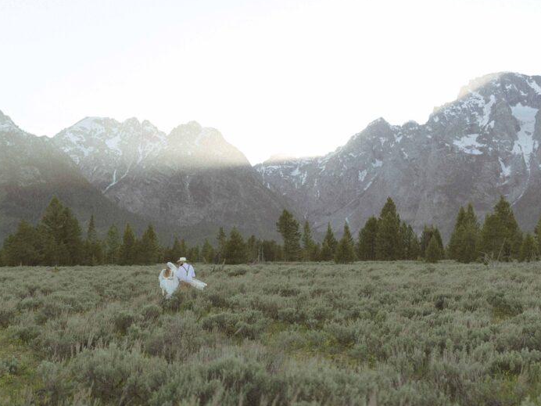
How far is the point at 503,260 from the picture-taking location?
168ft

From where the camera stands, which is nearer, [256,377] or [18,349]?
[256,377]

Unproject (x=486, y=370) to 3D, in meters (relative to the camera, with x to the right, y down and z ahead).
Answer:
(2.80, 2.20, 5.44)

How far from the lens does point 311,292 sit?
43.9 ft

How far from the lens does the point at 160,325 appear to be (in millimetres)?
8453

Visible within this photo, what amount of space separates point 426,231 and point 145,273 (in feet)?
225

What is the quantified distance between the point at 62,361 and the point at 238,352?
2.66m

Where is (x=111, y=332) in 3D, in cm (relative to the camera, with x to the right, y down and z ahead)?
(-311, 255, 752)

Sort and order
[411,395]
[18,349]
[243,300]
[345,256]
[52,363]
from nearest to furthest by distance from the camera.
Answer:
[411,395] < [52,363] < [18,349] < [243,300] < [345,256]

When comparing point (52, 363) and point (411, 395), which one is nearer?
point (411, 395)

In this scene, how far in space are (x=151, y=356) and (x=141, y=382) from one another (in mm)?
1490

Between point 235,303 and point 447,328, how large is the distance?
5.38 metres

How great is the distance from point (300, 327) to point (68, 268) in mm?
29320

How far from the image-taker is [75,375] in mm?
4990

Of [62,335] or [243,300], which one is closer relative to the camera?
[62,335]

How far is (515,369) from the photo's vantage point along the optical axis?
5.83 m

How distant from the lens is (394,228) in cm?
6787

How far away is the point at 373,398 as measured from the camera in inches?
137

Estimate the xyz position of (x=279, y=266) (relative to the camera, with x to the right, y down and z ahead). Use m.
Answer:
(0.64, 5.26, 32.98)

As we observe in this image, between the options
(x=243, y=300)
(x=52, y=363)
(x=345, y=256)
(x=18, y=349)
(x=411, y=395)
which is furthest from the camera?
(x=345, y=256)

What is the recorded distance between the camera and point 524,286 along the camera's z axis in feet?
47.8

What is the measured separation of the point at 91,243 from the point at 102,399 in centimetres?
6934

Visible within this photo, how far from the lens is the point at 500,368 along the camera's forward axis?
5.86m
